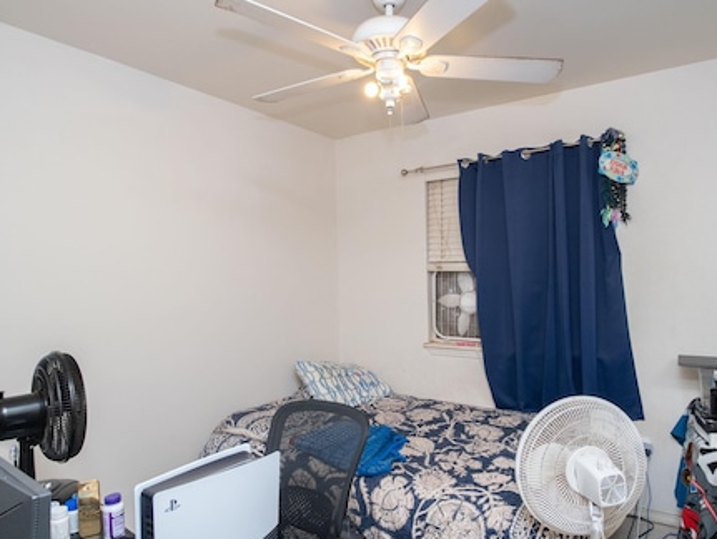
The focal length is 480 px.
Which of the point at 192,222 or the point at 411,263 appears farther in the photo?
the point at 411,263

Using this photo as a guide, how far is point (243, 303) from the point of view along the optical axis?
10.7ft

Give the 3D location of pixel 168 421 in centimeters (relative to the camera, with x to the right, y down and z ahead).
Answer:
(-107, 87, 277)

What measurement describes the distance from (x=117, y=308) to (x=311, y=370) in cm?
131

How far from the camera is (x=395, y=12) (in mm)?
2071

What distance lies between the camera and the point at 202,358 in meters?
2.97

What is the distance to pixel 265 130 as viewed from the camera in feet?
11.3

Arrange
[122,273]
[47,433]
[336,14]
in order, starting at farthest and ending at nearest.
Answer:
1. [122,273]
2. [336,14]
3. [47,433]

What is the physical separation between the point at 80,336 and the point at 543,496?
2191 millimetres

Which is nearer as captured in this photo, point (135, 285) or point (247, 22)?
point (247, 22)

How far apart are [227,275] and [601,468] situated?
2411mm

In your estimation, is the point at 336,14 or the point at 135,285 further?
the point at 135,285

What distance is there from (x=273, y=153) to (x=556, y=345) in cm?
233

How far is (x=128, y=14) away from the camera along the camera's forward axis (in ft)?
7.06

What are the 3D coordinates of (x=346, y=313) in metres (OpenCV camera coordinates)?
(-0.09, 0.37, 4.01)

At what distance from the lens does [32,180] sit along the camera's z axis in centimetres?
228

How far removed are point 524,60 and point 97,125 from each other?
208 cm

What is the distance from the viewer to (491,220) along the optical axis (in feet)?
10.6

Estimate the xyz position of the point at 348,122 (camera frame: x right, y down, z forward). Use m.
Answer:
(-0.07, -1.09, 3.60)

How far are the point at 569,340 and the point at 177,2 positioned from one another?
2.67 meters

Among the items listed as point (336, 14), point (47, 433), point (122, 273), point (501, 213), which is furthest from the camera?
point (501, 213)

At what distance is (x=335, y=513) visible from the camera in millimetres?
1624

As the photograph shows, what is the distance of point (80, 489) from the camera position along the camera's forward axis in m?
1.59
